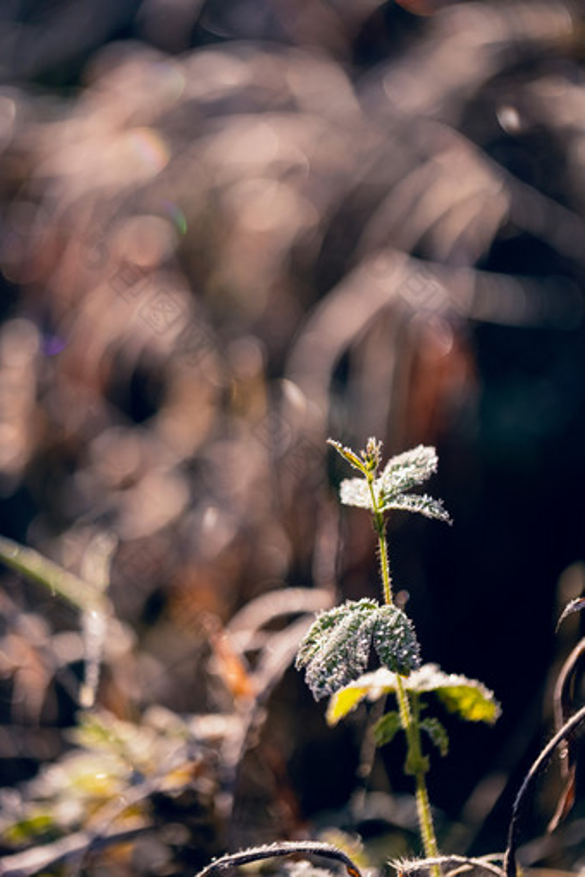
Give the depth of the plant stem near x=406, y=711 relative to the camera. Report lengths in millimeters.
418

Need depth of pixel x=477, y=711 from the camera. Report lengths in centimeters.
43.7

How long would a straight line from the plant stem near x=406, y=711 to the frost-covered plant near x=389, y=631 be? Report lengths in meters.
0.045

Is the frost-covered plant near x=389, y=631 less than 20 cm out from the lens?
No

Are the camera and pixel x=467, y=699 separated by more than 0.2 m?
Yes

